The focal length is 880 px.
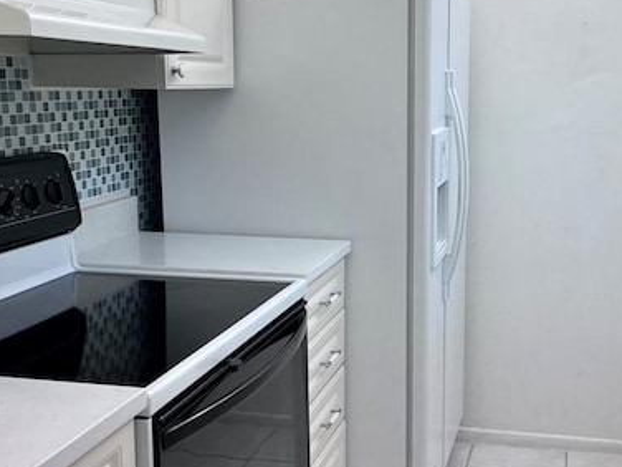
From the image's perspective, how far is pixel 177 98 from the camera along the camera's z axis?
247 cm

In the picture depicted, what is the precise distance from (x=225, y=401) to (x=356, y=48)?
1108mm

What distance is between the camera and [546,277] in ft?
10.4

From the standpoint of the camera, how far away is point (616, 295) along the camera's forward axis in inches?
122

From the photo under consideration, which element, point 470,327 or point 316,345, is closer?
point 316,345

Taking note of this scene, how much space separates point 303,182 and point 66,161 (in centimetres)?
62

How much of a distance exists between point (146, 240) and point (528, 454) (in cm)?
168

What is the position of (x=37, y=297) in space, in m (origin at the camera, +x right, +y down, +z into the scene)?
(-0.58, 0.14, 1.95)

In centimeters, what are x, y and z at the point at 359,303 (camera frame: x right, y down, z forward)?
(14, 20, 244)

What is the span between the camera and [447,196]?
266 centimetres

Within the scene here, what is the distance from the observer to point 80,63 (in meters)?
2.12

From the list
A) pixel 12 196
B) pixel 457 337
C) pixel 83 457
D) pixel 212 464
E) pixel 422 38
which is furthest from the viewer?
pixel 457 337

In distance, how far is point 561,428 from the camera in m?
3.25

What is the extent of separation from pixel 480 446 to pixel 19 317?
2034 millimetres

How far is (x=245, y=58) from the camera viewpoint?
2408 millimetres

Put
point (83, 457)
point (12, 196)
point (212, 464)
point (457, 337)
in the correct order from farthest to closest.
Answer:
point (457, 337)
point (12, 196)
point (212, 464)
point (83, 457)

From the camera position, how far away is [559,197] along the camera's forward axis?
3098 millimetres

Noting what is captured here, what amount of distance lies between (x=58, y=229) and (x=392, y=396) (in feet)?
3.31

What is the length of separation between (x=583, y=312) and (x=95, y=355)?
2.12m

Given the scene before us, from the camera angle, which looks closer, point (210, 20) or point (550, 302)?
point (210, 20)

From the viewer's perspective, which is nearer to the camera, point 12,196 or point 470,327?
point 12,196

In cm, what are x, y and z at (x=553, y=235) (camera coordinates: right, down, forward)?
(88, 1, 313)

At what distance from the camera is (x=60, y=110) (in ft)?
7.34
